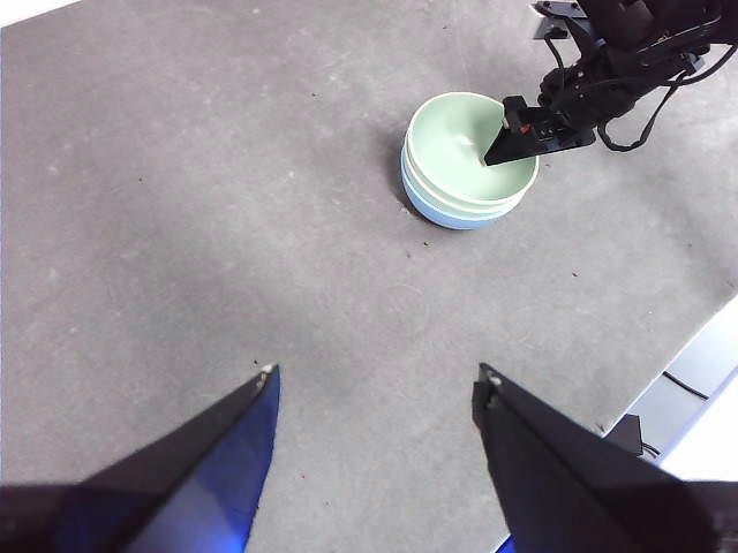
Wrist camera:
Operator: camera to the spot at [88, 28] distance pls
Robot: 0.653 m
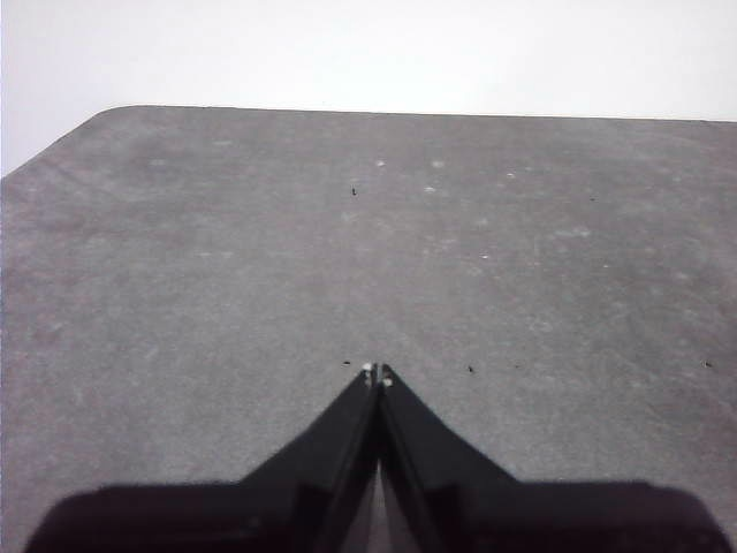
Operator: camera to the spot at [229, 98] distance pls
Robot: 0.717 m
